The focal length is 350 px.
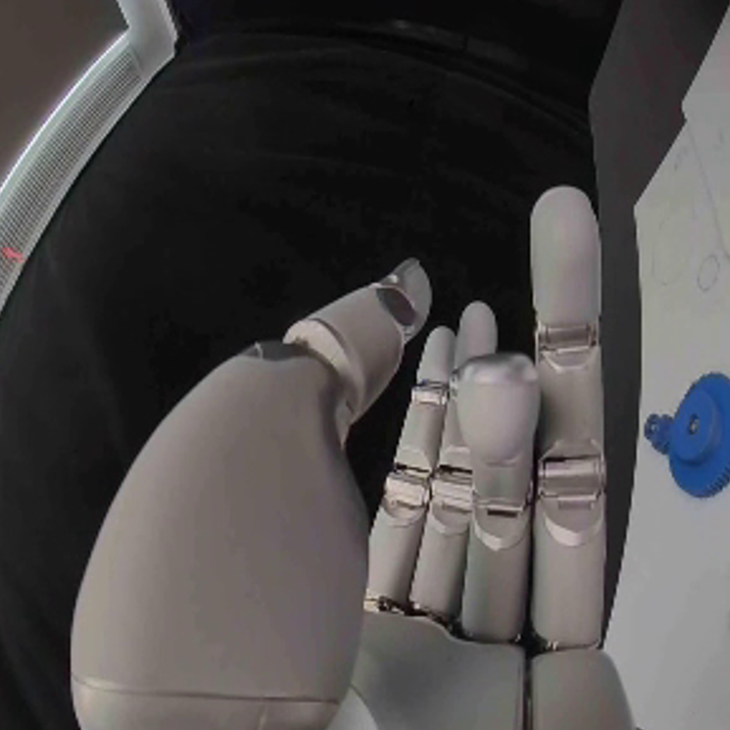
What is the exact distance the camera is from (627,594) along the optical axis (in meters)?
0.19

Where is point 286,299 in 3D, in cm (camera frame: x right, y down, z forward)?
(-15.4, -10.6, 67.6)

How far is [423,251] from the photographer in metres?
0.69

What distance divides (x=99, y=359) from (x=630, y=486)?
96.7 cm

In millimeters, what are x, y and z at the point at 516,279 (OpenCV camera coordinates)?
(300, -140, 650)

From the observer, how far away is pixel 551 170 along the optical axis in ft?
2.41

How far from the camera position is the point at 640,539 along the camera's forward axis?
0.656 ft

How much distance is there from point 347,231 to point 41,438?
861mm

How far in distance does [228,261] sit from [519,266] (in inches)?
24.09

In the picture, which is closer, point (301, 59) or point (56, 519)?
point (56, 519)

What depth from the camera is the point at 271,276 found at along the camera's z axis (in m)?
0.70

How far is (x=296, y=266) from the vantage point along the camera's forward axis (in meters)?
0.70

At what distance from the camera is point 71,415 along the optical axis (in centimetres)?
63.8

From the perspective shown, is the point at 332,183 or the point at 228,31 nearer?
the point at 332,183

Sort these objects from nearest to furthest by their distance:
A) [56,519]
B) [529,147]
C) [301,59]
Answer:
1. [56,519]
2. [529,147]
3. [301,59]

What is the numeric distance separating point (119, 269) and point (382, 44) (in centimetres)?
95.2

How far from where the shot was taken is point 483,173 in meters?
0.74

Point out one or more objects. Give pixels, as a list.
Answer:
- gear (703, 423)
